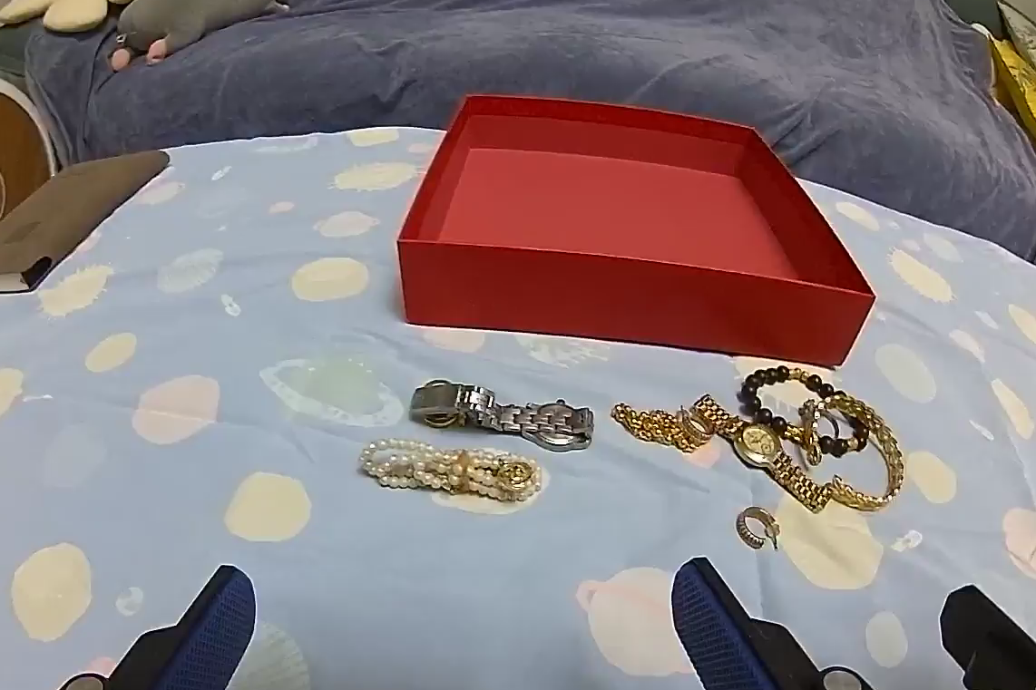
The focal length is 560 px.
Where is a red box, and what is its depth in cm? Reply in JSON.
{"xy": [552, 218], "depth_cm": 35.1}
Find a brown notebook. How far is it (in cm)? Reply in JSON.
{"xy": [13, 258], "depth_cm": 33.1}
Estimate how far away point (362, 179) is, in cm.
39.8
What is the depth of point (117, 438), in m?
0.23
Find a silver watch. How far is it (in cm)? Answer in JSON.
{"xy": [557, 426], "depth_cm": 23.0}
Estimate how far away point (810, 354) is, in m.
0.26
